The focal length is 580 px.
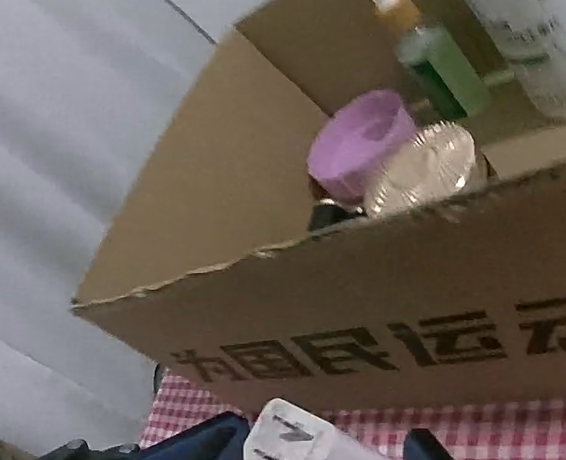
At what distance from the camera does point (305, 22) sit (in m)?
0.340

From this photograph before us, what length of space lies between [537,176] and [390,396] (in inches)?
5.55

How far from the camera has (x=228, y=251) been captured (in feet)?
1.014

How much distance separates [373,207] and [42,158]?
3.527 feet

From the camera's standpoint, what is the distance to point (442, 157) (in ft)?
0.770

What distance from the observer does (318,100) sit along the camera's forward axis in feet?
1.264

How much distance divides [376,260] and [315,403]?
130 mm

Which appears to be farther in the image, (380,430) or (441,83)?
(441,83)

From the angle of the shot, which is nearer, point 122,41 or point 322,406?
point 322,406

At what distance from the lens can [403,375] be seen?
19.7 centimetres

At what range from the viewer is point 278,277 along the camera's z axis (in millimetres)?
163

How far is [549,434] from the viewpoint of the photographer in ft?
0.581

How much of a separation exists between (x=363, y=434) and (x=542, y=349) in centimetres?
10.6

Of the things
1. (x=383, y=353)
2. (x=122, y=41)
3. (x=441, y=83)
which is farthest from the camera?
(x=122, y=41)

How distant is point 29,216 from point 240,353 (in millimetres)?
1039

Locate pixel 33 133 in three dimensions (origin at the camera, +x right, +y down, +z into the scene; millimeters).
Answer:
(-539, -222, 1151)

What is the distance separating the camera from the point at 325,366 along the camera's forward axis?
0.208m

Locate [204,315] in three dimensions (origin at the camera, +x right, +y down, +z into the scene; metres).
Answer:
(-0.028, 0.029, 0.199)

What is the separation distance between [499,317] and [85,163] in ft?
3.937

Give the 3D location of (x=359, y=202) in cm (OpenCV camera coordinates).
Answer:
(4.4, -1.7, 33.4)

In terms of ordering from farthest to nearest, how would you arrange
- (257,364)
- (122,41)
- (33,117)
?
1. (122,41)
2. (33,117)
3. (257,364)

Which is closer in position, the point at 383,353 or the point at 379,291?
the point at 379,291

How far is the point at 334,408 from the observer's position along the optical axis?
25.1 centimetres
